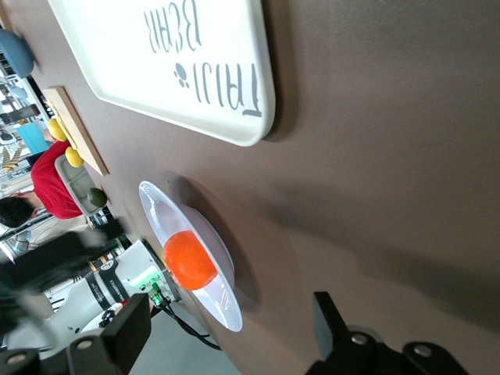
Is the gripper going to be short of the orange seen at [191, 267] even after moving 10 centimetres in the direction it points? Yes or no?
yes
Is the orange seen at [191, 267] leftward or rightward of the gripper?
left
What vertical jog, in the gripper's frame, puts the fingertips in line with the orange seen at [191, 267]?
5.1 centimetres down
